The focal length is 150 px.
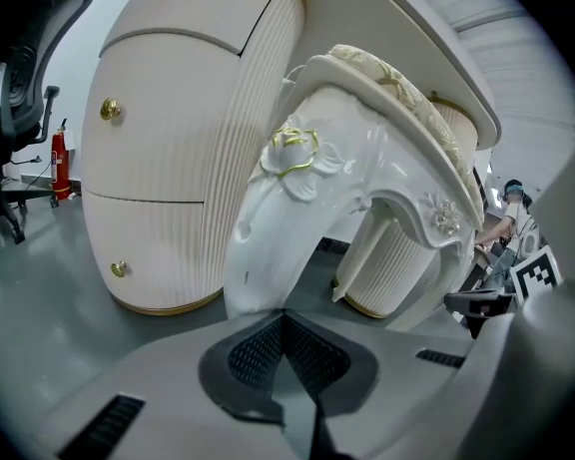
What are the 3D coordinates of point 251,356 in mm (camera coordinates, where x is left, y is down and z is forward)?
(20, 70, 66)

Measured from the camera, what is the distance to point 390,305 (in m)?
0.403

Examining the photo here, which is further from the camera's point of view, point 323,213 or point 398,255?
point 398,255

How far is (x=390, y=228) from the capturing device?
0.361 meters

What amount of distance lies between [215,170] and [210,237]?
113mm

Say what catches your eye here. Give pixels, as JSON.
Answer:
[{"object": "black office chair", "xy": [10, 94]}, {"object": "red fire extinguisher", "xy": [59, 164]}]

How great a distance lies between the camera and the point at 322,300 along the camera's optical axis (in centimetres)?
46.4

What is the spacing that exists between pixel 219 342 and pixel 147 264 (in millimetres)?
223

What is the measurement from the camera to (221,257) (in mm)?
280

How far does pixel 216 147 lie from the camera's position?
0.181 meters

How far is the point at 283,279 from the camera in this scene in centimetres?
7.5

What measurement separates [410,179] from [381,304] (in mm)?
473

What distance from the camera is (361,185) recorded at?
76mm

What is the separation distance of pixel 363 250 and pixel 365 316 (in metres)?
0.238

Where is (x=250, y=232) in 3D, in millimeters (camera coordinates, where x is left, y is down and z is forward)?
(16, 1, 61)

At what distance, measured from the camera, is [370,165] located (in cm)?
7.3

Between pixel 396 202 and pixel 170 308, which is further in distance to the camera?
pixel 170 308

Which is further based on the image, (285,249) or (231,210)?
(231,210)
